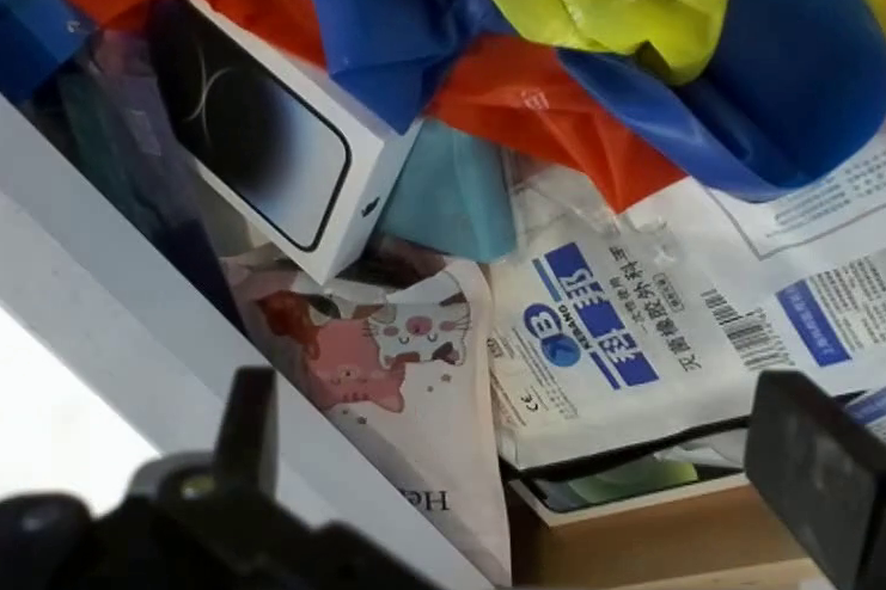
<question>If the robot picked up the crinkly white packet, which horizontal direction would it need to carry it to reach the white phone box seen at (279, 133)?
(a) right (b) left</question>
<answer>b</answer>
<question>Is a finger opening of 0.3 metres too small for the white phone box seen at (279, 133)?
(a) No (b) Yes</question>
<answer>a</answer>
<question>With respect to the picture, does the white phone box seen at (279, 133) head down or up to reach the crinkly white packet?
(a) down (b) up</question>
<answer>a</answer>
